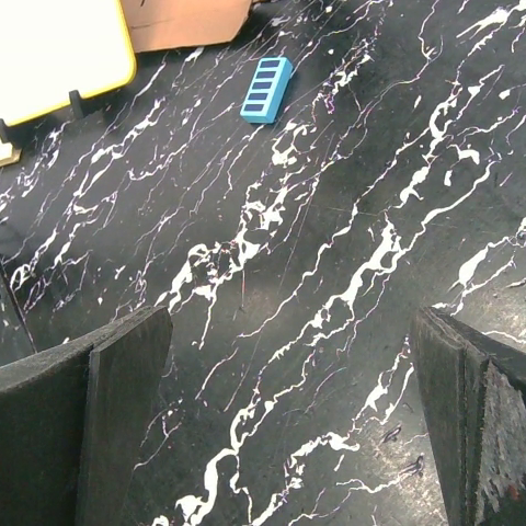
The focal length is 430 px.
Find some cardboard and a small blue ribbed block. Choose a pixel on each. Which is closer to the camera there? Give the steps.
Cardboard: at (161, 24), depth ≈ 49.7 cm
Small blue ribbed block: at (273, 71), depth ≈ 37.6 cm
Compare the depths: 37.6 < 49.7
Answer: small blue ribbed block
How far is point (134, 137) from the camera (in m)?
0.467
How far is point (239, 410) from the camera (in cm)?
31.6
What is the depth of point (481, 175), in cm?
28.0
